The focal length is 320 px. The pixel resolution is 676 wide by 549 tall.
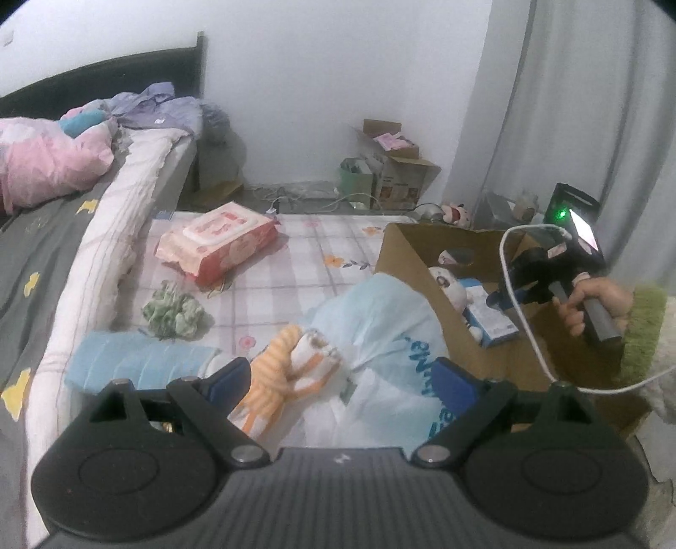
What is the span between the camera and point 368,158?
1827 millimetres

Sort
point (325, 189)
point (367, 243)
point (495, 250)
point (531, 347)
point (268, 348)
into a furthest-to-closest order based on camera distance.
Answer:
point (325, 189) > point (367, 243) > point (495, 250) > point (531, 347) > point (268, 348)

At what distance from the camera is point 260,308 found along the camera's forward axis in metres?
0.42

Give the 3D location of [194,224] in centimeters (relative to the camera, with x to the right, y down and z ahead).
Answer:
(-23.9, -10.0, 46.6)

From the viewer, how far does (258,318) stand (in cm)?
40.8

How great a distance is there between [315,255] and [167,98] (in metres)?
1.42

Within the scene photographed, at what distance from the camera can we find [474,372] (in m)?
0.25

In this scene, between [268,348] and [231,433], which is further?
[268,348]

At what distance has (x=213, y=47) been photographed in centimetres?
125.8

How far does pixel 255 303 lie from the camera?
428mm

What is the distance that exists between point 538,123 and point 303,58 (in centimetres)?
134.1

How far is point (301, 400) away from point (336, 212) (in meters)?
1.63

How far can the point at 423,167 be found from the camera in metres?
1.67

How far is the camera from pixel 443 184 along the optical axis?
5.362ft

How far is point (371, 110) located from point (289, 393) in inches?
78.43

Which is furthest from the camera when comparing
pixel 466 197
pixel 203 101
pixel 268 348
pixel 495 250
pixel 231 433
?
pixel 466 197

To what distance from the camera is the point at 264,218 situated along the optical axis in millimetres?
521

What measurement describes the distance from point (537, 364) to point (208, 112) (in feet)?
5.46

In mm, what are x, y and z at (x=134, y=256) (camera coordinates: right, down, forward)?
(-333, -48, 425)

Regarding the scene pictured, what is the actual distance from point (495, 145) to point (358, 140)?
871mm

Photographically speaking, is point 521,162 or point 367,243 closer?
point 367,243

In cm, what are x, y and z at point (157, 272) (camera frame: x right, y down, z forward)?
(-28.8, -2.2, 43.2)

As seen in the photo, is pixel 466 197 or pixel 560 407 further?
pixel 466 197
